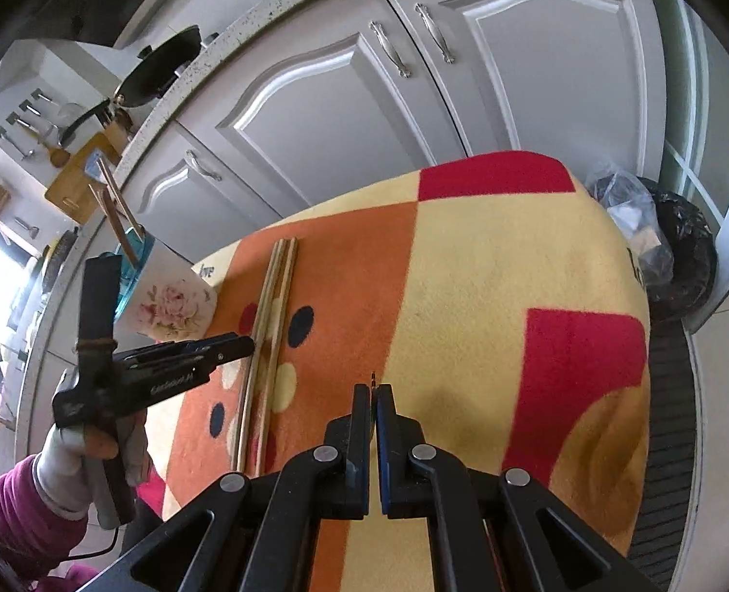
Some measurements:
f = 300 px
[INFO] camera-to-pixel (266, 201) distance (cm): 63.8
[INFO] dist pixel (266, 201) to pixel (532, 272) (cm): 61.4
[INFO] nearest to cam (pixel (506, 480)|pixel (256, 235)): pixel (506, 480)
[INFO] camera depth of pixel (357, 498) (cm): 6.4
